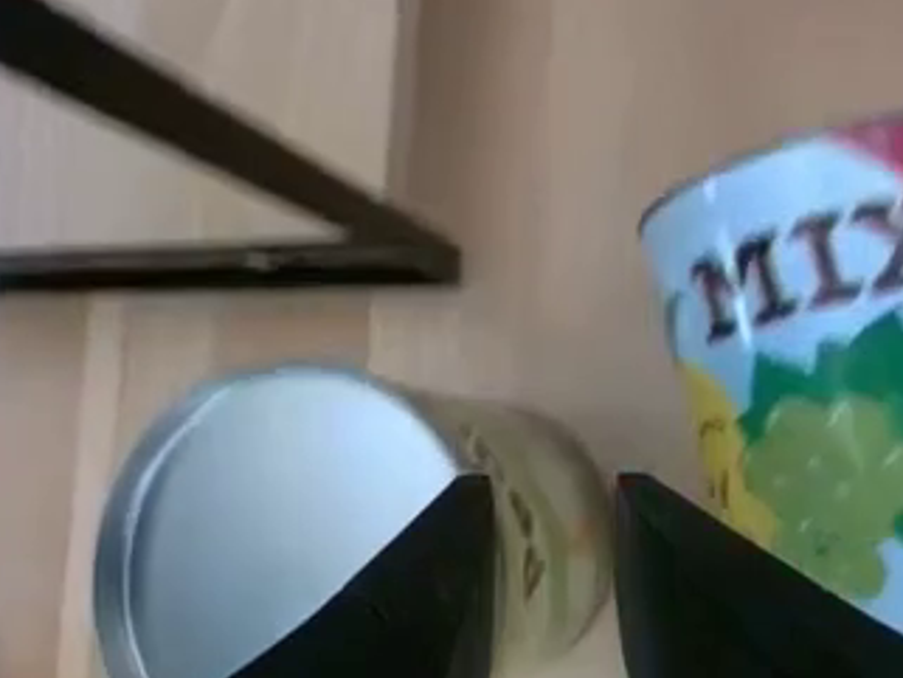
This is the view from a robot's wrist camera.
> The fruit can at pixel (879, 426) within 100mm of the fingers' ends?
yes
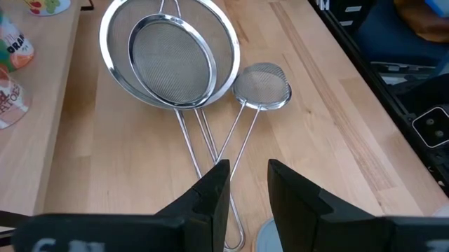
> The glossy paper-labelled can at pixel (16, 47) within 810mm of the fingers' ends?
yes
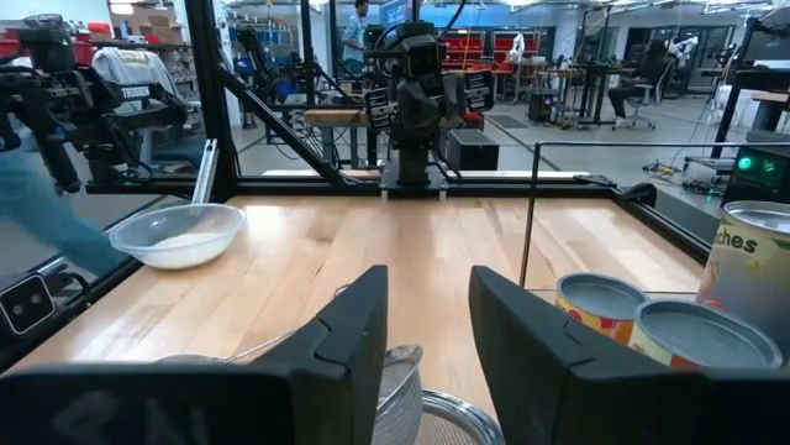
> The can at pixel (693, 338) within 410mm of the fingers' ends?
yes
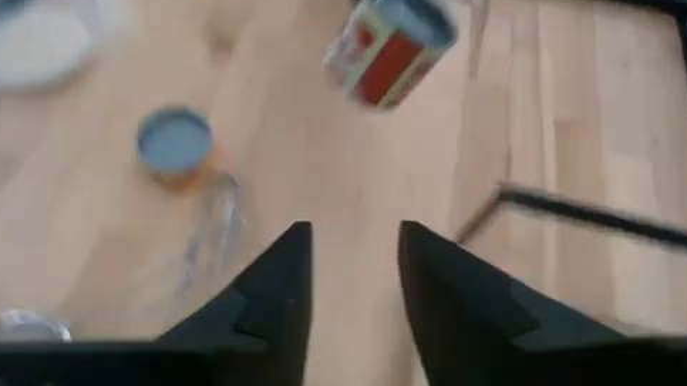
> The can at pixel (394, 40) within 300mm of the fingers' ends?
yes
